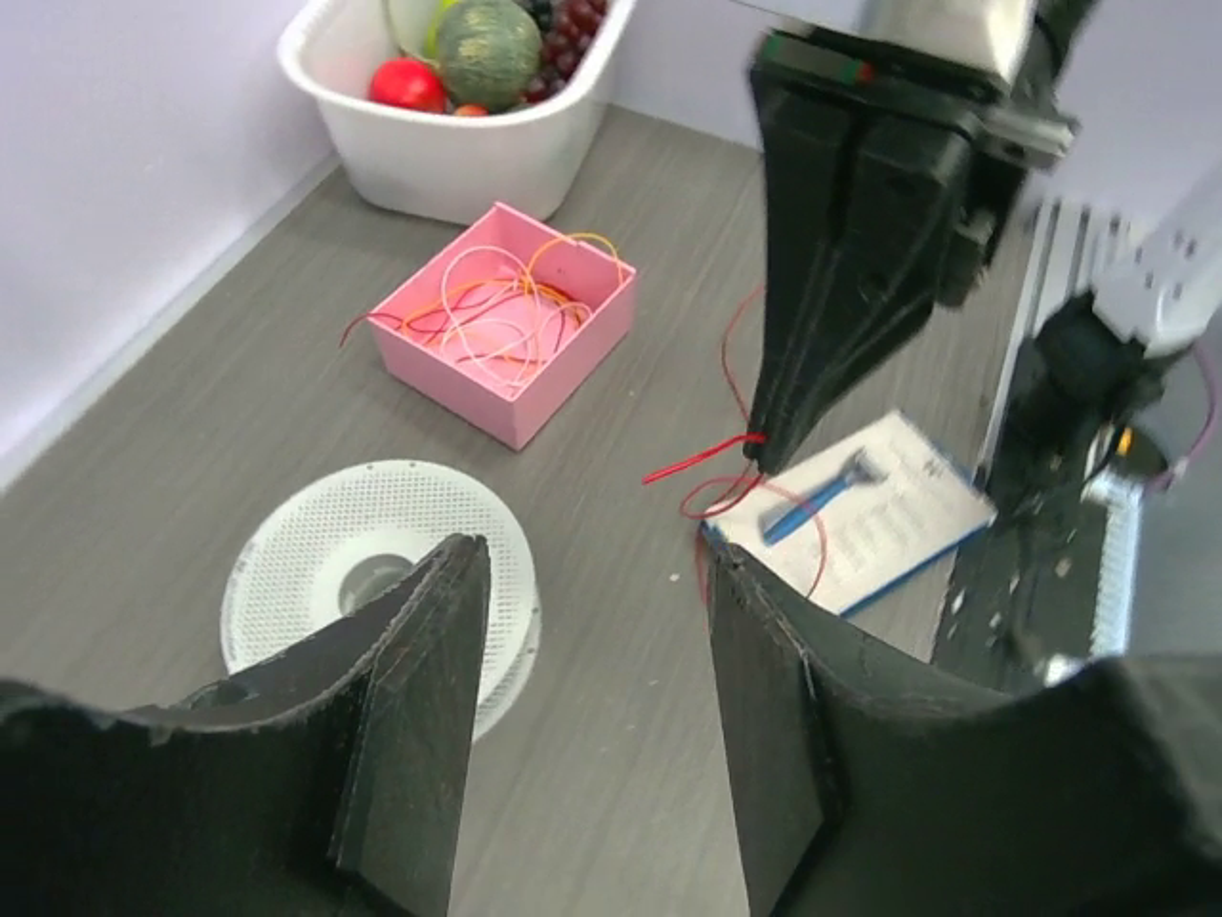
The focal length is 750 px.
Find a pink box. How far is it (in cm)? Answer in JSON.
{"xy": [503, 400], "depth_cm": 55.8}
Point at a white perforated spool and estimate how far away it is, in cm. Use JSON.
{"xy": [384, 507], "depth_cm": 51.4}
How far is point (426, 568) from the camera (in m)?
0.122
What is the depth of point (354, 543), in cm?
50.0
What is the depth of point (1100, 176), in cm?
76.0
